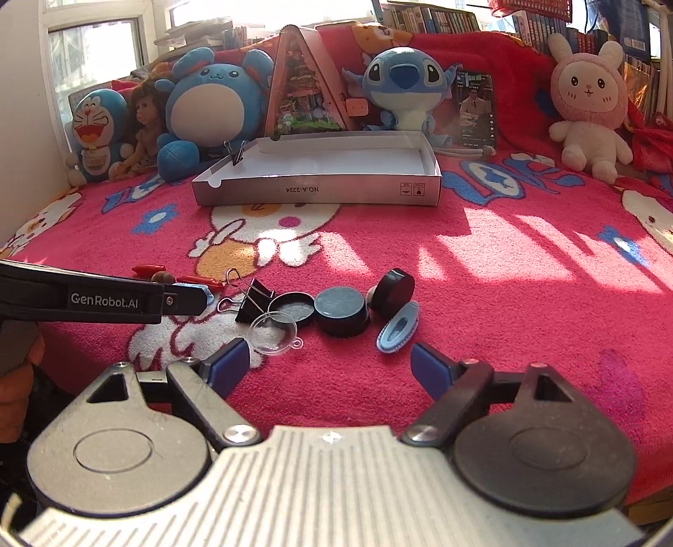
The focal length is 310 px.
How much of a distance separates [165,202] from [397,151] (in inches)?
14.84

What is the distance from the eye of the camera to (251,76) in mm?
518

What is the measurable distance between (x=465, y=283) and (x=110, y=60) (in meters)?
1.108

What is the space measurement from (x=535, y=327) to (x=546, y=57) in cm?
59.8

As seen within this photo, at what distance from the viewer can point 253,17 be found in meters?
0.686

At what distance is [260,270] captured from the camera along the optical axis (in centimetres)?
26.0

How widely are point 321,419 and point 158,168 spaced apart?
0.504 meters

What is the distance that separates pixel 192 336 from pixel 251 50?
21.86 inches

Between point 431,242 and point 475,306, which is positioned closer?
point 475,306

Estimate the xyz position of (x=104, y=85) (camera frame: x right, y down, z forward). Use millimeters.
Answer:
(-657, -524, 603)

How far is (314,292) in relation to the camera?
0.238 metres

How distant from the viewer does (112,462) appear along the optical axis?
0.038 metres

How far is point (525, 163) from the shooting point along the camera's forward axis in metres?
0.433

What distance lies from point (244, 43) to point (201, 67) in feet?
0.444

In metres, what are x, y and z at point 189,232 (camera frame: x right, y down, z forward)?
(-0.164, -0.041, 0.330)

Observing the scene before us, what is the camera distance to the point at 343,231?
0.988 feet

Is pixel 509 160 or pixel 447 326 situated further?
pixel 509 160

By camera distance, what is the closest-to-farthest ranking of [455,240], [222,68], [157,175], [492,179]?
1. [455,240]
2. [492,179]
3. [222,68]
4. [157,175]

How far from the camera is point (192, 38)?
583 millimetres

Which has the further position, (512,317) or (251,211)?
(251,211)

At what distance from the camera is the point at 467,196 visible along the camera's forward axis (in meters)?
0.346

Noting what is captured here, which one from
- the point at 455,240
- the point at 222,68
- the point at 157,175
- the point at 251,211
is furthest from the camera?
the point at 157,175

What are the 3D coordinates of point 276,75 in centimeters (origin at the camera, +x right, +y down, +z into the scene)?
(-10.1, -34.5, 48.2)
